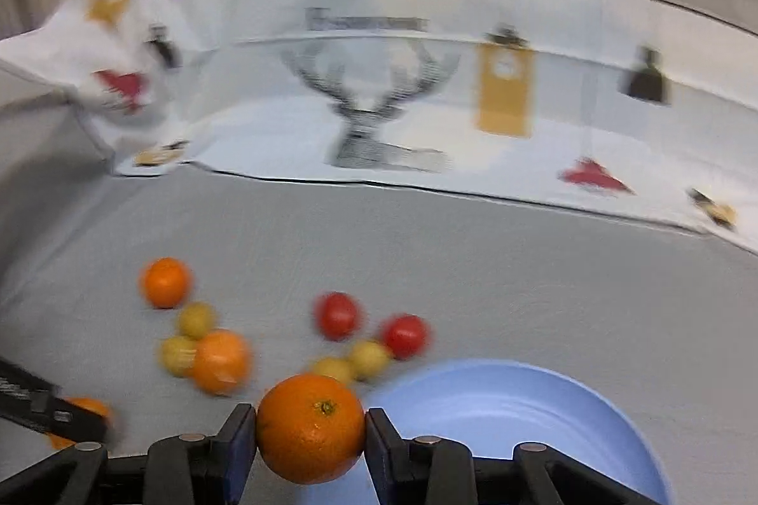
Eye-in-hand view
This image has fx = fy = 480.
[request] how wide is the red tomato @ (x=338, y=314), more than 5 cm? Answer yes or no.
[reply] no
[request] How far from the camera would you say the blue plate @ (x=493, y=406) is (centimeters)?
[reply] ~26.1 cm
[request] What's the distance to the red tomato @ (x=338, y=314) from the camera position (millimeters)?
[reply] ~316 mm
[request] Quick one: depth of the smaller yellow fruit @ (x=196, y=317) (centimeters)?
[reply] ~31.8 cm
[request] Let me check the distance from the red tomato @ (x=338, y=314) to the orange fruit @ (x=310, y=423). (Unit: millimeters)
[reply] ~180 mm
